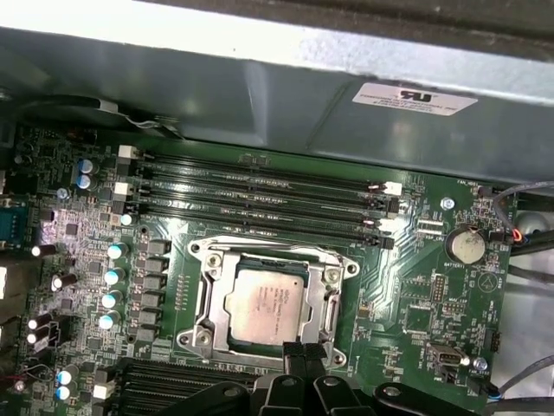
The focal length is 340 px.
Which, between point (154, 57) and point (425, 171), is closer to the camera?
point (154, 57)

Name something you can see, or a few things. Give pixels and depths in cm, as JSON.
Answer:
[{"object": "cover", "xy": [333, 299], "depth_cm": 20.0}, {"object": "cpu", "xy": [269, 303], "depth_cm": 19.8}]

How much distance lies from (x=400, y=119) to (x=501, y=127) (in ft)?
0.104

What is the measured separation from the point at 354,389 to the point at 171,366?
0.450 feet

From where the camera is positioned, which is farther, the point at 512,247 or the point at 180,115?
the point at 512,247

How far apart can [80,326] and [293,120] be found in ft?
0.582

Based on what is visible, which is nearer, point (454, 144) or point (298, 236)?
point (454, 144)

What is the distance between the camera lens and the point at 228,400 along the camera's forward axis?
96 mm

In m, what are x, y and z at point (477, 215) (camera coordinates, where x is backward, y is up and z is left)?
(-0.207, -0.002, -0.122)

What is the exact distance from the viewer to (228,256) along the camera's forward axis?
0.198 meters

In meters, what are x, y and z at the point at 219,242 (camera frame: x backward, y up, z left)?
(-0.202, -0.017, 0.034)

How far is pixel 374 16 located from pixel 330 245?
159 millimetres

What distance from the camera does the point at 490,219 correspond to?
0.207 metres

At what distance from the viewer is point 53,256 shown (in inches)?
7.99

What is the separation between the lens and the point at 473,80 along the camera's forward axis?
56 mm

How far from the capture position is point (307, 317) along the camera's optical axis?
20.0 centimetres

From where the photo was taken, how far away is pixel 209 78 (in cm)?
11.0

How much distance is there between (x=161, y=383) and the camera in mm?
203
